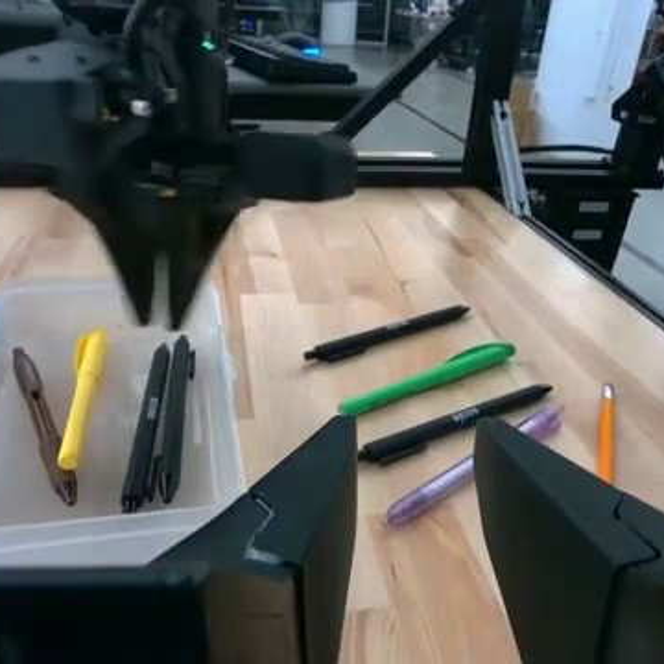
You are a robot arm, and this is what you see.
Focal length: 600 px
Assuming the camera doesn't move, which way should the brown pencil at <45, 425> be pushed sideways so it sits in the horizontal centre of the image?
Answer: right
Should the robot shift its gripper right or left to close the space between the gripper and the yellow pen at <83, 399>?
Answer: left
